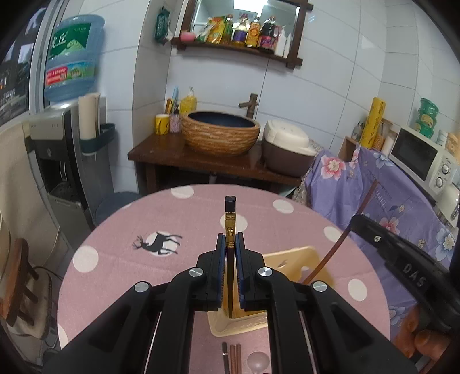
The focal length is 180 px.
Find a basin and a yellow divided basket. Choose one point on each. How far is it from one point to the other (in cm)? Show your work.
Basin: at (221, 135), depth ≈ 67.3 cm
Yellow divided basket: at (290, 259), depth ≈ 21.8 cm
Difference in the image plane ≈ 33.7 cm
Depth difference = 67.3 - 21.8 = 45.5 cm
Straight-line distance = √(difference in the image plane² + depth difference²) = √(33.7² + 45.5²) = 56.6 cm
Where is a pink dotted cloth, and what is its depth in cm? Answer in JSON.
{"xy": [129, 259], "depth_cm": 30.1}
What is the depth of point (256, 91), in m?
0.94
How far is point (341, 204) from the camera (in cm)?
71.8
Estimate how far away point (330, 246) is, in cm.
42.8
